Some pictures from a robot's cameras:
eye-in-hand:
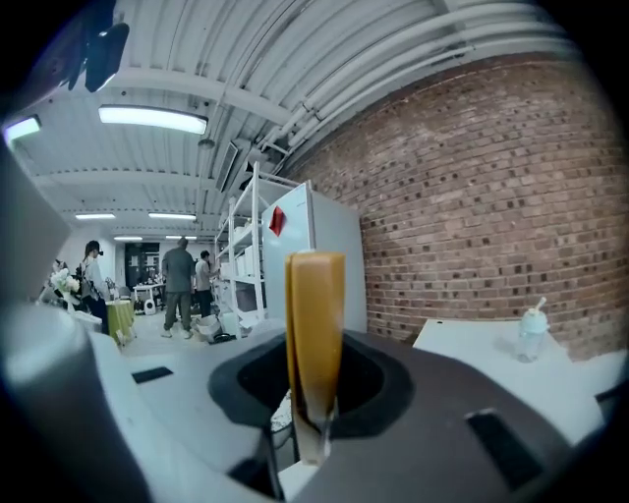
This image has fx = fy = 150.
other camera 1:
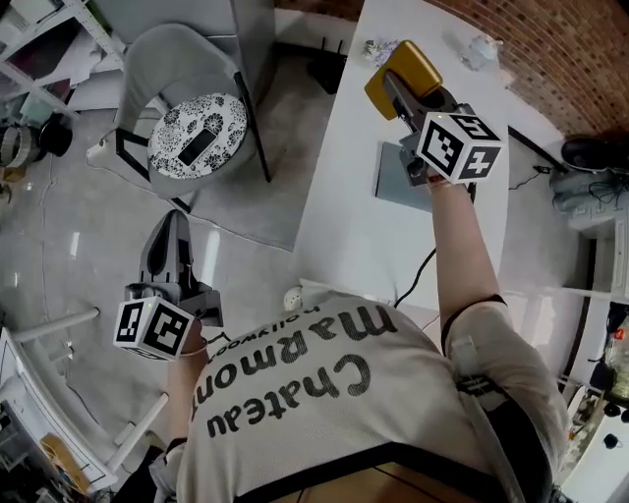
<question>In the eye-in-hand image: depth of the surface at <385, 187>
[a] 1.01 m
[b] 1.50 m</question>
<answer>a</answer>
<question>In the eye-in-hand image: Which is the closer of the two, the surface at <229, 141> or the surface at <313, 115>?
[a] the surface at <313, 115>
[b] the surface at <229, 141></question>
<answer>a</answer>
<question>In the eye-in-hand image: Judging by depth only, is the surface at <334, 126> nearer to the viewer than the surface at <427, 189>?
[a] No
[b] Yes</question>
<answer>a</answer>
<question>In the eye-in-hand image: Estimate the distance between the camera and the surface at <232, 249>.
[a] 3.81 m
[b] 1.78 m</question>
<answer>b</answer>
